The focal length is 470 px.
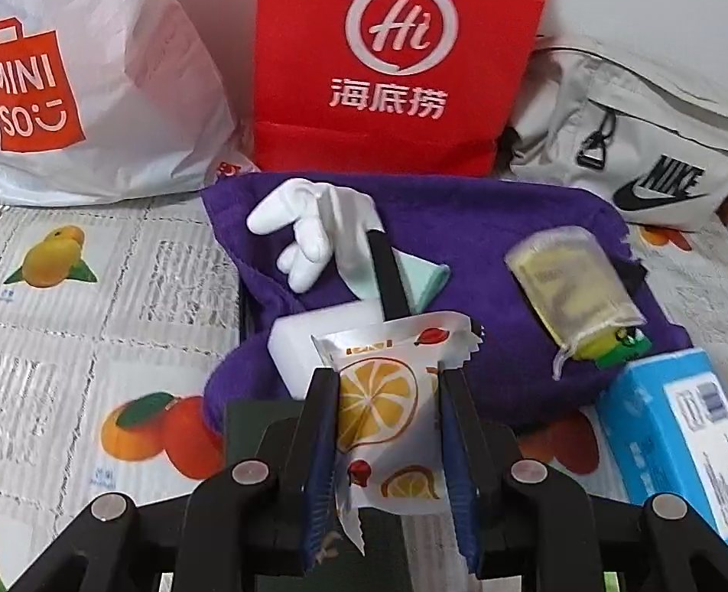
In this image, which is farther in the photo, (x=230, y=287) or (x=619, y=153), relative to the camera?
(x=619, y=153)

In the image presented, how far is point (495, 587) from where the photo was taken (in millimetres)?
228

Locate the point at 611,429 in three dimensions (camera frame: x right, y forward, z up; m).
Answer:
(0.173, 0.291, -0.097)

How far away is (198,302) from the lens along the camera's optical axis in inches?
12.61

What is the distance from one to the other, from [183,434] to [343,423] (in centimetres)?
18.6

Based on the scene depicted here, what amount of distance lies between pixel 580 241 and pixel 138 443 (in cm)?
35.7

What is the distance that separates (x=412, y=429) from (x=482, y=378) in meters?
0.214

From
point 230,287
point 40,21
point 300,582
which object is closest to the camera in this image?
point 300,582

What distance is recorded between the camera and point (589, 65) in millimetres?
365

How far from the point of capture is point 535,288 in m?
0.350

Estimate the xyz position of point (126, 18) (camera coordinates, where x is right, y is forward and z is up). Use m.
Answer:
(-0.150, 0.226, 0.167)

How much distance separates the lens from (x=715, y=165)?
41.7 cm

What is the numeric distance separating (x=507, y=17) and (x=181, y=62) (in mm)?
255

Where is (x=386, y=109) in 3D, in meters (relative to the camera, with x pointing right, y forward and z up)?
(0.018, 0.376, 0.157)

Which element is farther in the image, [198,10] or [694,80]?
[694,80]

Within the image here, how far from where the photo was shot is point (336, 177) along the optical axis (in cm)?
37.7

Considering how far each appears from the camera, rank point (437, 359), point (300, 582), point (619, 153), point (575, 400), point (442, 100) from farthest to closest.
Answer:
point (619, 153), point (442, 100), point (575, 400), point (300, 582), point (437, 359)

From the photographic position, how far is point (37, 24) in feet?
0.669

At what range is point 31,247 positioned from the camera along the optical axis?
31.9 cm

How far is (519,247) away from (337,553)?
27.7 cm

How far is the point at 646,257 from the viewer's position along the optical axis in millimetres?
441

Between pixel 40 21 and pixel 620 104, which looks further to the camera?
pixel 620 104

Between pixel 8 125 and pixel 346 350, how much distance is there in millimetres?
325
